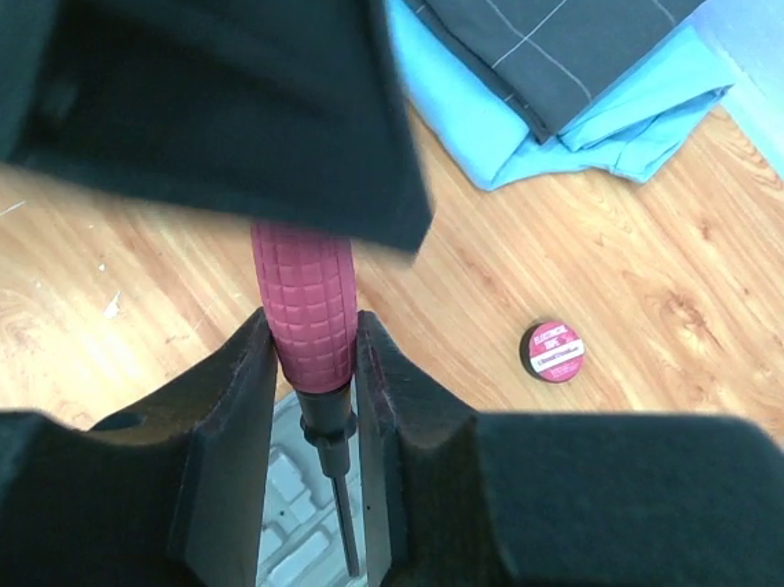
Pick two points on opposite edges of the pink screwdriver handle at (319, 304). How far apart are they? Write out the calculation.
Actual span ≈ 2.0 cm
Edge pixels: (266, 310), (355, 300)
Span in the image = √((355 − 266)² + (310 − 300)²) = 90 px
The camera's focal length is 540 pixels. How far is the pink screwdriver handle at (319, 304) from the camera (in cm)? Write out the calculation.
Depth = focal length × actual span ÷ span in the image = 540 × 2.0 ÷ 90 = 12.0 cm
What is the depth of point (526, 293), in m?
0.390
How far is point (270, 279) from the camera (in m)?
0.116
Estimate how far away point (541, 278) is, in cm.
39.3
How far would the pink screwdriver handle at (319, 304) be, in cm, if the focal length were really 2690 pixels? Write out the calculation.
Depth = focal length × actual span ÷ span in the image = 2690 × 2.0 ÷ 90 = 59.8 cm
